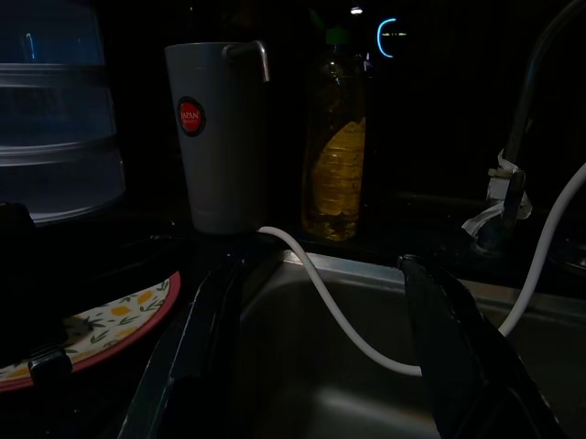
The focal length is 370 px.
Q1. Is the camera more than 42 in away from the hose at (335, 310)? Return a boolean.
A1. False

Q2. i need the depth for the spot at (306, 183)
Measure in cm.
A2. 51.3 cm

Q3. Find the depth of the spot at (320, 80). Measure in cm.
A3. 44.6 cm

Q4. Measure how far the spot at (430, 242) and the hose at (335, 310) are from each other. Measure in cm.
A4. 15.9 cm

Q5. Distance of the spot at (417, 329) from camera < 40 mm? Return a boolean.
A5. False

